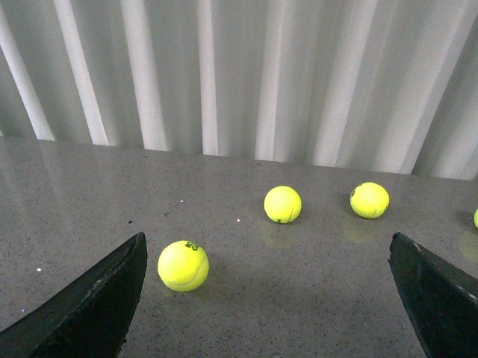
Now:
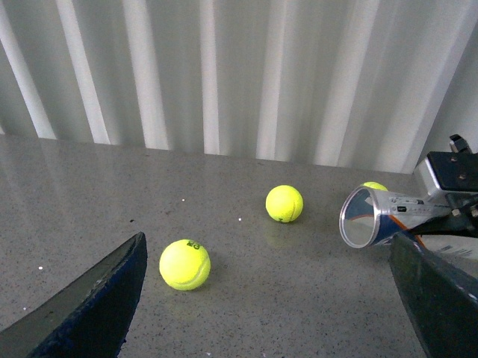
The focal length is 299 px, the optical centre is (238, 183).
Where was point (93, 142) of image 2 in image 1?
[92, 144]
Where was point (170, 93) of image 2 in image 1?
[169, 94]
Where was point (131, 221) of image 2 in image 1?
[130, 222]
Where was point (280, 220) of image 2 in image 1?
[278, 221]
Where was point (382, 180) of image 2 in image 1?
[381, 181]
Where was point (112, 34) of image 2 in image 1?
[110, 36]
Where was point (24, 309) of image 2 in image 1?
[22, 310]
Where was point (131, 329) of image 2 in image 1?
[130, 330]
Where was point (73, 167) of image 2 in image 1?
[72, 168]
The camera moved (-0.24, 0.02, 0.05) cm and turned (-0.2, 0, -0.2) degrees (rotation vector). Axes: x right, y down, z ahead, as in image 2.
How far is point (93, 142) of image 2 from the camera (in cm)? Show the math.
In image 1: (92, 144)
Lens distortion: small
Without the rotation = (92, 144) rotated by (0.2, 0, 0.2) degrees = (92, 142)
Parallax in x = 92 − 93 = -1 px, too small to triangulate
Depth by eye ≈ 79.7 cm
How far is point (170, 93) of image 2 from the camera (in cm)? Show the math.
In image 1: (169, 94)
Lens distortion: small
Without the rotation = (169, 94) rotated by (0.2, 0, 0.2) degrees = (169, 93)
Parallax in x = 169 − 170 = -1 px, too small to triangulate
Depth by eye ≈ 70.0 cm
